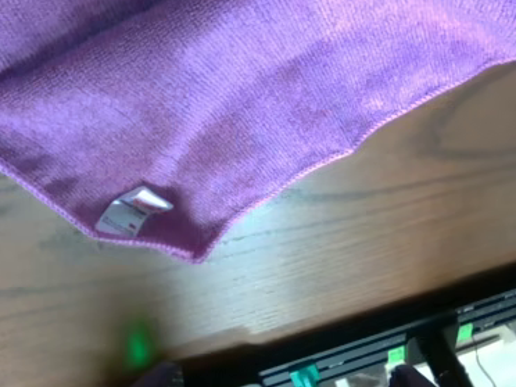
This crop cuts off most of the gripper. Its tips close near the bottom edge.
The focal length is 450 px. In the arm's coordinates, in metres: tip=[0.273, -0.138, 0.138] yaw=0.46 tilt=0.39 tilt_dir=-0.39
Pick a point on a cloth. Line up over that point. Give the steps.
Cloth: at (189, 86)
Going straight down, the gripper lands at: (195, 93)
Gap right in the image ≈ -0.003 m
Gap up in the image ≈ 0.004 m
Image right, in the arm's axes = (cos(yaw), sin(yaw)) = (cos(0.46), sin(0.46)) = (0.896, 0.444)
Image up, in the arm's axes = (-sin(yaw), cos(yaw)) = (-0.444, 0.896)
Move = gap right × image right + gap up × image up = -0.003 × (0.896, 0.444) + 0.004 × (-0.444, 0.896) = (-0.004, 0.002) m
Target = tip + move = (0.273, -0.138) + (-0.004, 0.002) = (0.269, -0.136) m
Distance to move = √((-0.004)² + 0.002²) = 0.004 m
Lined up to begin with (within 0.02 m)? 0.004 < 0.02, so yes
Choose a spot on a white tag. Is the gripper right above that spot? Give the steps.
White tag: at (136, 204)
Going straight down, the gripper lands at: (195, 93)
Gap right in the image ≈ -0.036 m
Gap up in the image ≈ -0.059 m
Image right, in the arm's axes = (cos(yaw), sin(yaw)) = (cos(0.46), sin(0.46)) = (0.896, 0.444)
Image up, in the arm's axes = (-sin(yaw), cos(yaw)) = (-0.444, 0.896)
Move = gap right × image right + gap up × image up = -0.036 × (0.896, 0.444) + (-0.059) × (-0.444, 0.896) = (-0.006, -0.069) m
Target = tip + move = (0.273, -0.138) + (-0.006, -0.069) = (0.267, -0.207) m
Distance to move = √((-0.006)² + (-0.069)²) = 0.069 m
Lined up (within 0.02 m)? 0.069 ≥ 0.02, so no
